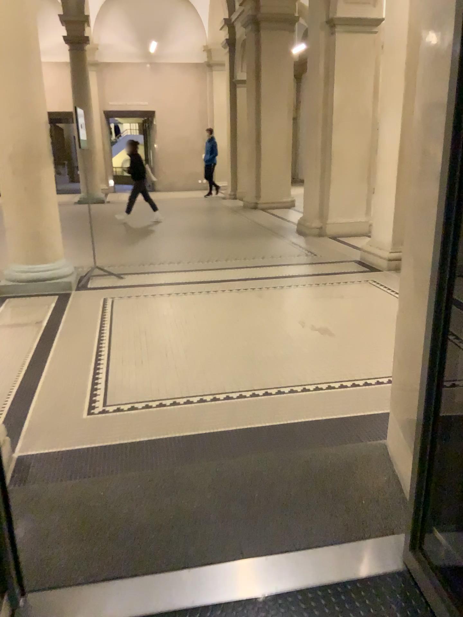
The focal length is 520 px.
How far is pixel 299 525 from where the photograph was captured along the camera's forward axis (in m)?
2.01

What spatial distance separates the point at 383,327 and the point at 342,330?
0.33 m

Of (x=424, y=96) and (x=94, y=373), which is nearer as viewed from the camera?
(x=424, y=96)

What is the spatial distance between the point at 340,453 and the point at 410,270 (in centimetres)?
100

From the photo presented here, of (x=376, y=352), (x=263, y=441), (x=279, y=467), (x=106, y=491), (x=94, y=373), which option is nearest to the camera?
(x=106, y=491)

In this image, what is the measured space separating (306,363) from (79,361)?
5.14 feet

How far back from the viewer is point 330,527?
199 cm

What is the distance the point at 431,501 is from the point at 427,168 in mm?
1198

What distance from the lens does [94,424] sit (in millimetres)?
2754

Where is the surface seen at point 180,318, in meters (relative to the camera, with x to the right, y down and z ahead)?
(-0.43, 0.14, 4.50)

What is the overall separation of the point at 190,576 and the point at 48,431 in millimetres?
1239

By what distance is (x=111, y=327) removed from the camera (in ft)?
14.0

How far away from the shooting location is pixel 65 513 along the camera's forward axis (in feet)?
6.80

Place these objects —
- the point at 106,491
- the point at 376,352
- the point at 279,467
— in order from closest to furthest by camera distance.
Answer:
the point at 106,491 < the point at 279,467 < the point at 376,352

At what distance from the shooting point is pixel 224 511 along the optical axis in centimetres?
209

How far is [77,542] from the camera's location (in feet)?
6.31

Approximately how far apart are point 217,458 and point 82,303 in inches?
114

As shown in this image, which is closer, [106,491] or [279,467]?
[106,491]

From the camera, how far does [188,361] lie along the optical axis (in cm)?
358

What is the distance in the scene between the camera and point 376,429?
8.86ft

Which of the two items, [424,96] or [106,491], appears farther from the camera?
[106,491]

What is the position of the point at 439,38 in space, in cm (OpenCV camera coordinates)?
(70, -88, 172)

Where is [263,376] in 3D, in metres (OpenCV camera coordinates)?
(0.21, 0.48, 3.35)
